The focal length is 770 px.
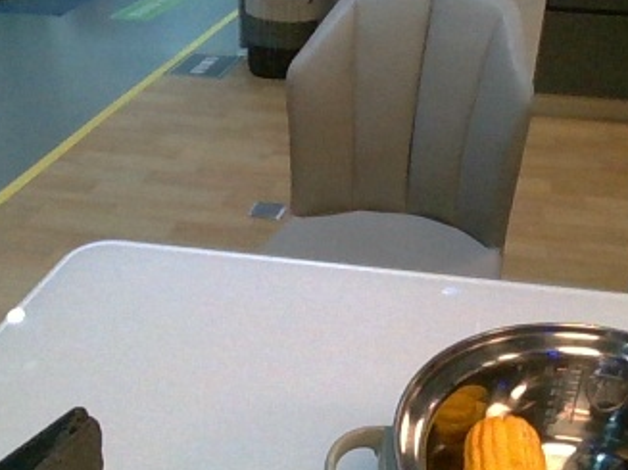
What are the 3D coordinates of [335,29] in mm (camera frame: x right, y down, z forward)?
(39, -370, 1412)

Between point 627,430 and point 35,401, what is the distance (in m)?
0.466

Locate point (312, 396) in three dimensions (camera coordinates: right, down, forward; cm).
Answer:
(-0.1, 13.9, 65.4)

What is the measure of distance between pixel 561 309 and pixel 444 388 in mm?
380

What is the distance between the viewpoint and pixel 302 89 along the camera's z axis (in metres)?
1.439

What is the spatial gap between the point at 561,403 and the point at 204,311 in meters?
0.391

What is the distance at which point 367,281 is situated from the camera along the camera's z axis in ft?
2.693

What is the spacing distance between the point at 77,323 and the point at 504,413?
442mm

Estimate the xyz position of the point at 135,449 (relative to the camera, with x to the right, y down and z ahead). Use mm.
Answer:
(-139, 168, 595)

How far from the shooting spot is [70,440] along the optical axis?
90 millimetres

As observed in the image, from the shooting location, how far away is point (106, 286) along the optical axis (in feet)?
2.637

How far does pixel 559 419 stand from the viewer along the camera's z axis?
0.486m

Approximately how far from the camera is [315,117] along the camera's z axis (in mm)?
1471

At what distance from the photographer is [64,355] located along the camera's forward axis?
0.702m

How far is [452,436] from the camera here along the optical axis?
1.503 ft

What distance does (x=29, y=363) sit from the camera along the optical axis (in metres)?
0.693
